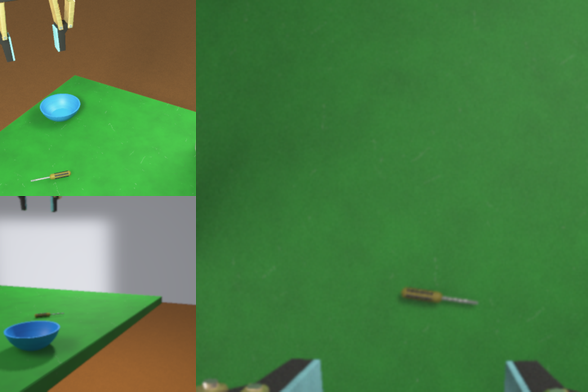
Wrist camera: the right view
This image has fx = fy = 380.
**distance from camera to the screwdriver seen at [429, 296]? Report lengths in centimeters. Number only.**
39.6

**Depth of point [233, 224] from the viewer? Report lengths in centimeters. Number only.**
44.8

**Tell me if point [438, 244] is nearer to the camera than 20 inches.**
Yes

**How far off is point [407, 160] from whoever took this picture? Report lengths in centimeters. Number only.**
42.9

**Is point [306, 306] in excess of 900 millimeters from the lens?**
No

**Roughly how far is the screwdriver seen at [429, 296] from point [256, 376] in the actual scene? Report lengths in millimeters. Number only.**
243

